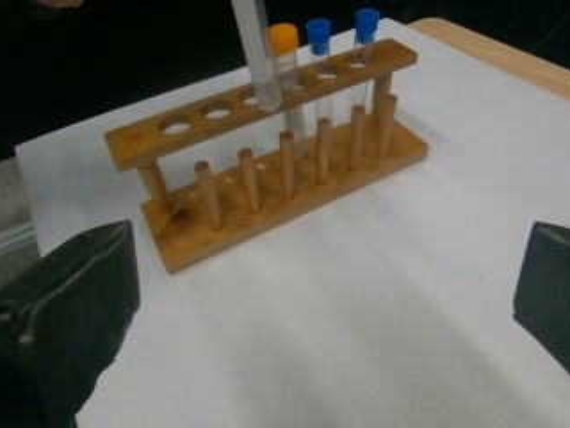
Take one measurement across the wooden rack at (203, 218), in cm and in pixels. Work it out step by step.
Actual size ≈ 19.4 cm
Edges: (150, 198), (391, 94)
Size in the image = √((391 − 150)² + (198 − 94)²) = 262 px
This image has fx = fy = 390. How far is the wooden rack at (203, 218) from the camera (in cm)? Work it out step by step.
Distance from the camera = focal length × actual size / size in the image = 390 × 19.4 / 262 = 28.9 cm
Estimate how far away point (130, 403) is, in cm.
22.0
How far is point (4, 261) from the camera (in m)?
1.14
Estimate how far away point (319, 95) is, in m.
0.28
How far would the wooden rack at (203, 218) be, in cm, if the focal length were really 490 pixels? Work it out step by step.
Distance from the camera = focal length × actual size / size in the image = 490 × 19.4 / 262 = 36.3 cm
